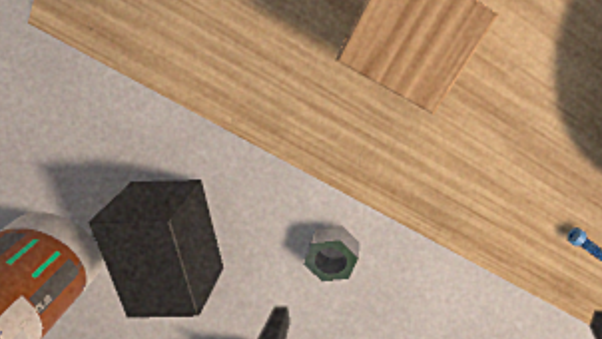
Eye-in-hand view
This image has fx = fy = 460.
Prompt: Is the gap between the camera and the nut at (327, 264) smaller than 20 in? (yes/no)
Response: yes

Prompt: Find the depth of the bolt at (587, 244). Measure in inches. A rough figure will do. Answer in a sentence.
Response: From where the picture was taken, the bolt at (587, 244) is about 8 in away.

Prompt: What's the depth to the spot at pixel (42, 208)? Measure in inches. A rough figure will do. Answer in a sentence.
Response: The spot at pixel (42, 208) is at a depth of 11 in.

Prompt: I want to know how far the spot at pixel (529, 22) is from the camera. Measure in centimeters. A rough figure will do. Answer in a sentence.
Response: Measured from the camera, the spot at pixel (529, 22) is 18 cm away.

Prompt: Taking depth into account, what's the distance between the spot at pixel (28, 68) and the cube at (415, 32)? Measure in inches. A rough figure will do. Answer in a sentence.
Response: The direct distance between the spot at pixel (28, 68) and the cube at (415, 32) works out to 7 in.

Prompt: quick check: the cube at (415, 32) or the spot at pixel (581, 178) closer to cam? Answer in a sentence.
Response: Of the cube at (415, 32) and the spot at pixel (581, 178), the shallower in depth is the cube at (415, 32).

